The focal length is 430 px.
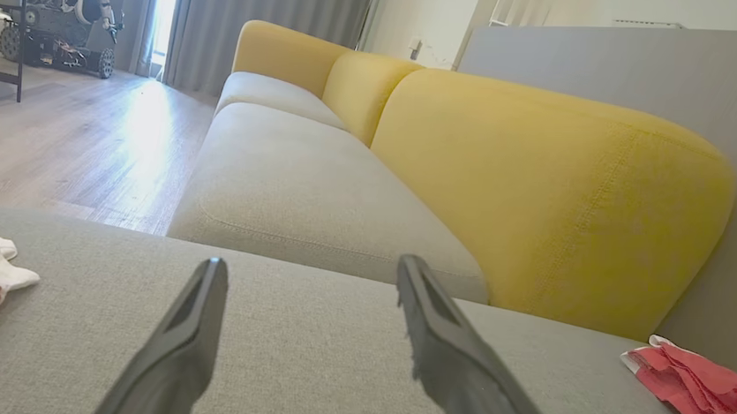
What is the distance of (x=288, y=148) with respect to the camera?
1.057 meters

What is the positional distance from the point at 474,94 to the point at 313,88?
6.123 feet

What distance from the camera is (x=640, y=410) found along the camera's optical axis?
1.474 ft

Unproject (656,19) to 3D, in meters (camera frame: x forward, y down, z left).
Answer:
(1.433, -0.567, -0.867)

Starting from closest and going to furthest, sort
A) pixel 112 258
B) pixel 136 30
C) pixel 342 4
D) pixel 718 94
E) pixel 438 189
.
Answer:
pixel 112 258, pixel 718 94, pixel 438 189, pixel 136 30, pixel 342 4

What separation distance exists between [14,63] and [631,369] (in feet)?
10.848

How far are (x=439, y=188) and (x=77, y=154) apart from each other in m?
1.321

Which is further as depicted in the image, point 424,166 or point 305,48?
point 305,48

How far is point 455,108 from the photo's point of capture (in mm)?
1209

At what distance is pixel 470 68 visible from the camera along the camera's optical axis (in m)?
1.890

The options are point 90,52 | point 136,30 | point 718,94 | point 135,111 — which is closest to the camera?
point 718,94

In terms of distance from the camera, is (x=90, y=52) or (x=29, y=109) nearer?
(x=29, y=109)

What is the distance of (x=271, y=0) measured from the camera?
3.435 m

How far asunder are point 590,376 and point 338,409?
316mm

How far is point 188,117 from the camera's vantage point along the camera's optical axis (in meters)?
2.563

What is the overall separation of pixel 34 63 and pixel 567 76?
3010mm

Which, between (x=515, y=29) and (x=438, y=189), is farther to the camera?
(x=515, y=29)

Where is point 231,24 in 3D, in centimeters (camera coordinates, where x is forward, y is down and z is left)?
(340.8, -146.5, 109.3)

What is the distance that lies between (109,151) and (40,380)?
1665 millimetres

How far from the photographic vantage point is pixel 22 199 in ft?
3.504

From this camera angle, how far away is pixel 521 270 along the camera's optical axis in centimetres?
81.1

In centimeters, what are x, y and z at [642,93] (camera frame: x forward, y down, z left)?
(108.6, -26.1, -62.9)

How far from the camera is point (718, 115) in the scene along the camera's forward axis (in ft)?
2.981
